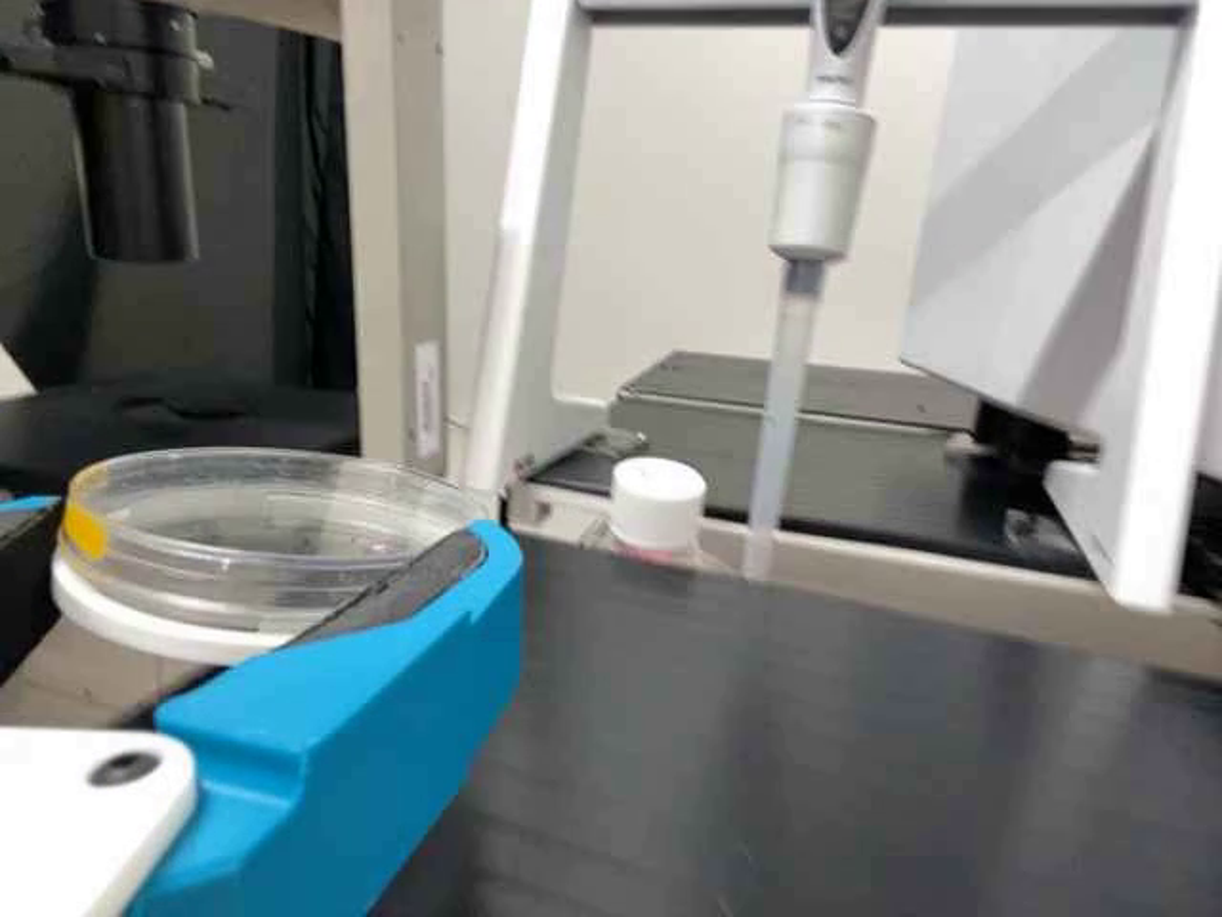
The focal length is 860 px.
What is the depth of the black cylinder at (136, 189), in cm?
37.1
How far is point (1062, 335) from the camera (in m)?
0.444
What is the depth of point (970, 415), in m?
0.711
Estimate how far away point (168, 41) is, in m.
0.388
